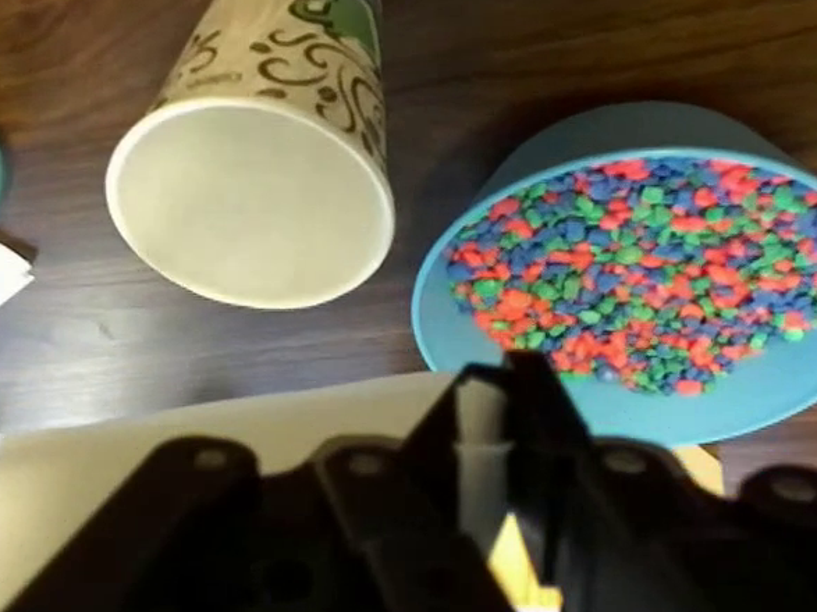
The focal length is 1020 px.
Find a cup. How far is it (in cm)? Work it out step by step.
Position in the image: (295, 54)
Opposite edges: (128, 131), (385, 115)
Size in the image = √((385 - 128)² + (131 - 115)²) = 257 px
Actual size ≈ 7.9 cm
Depth = focal length · actual size / size in the image = 1020 · 7.9 / 257 = 31.4 cm
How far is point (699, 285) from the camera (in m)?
0.42
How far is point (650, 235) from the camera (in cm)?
39.7
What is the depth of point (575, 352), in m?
0.45
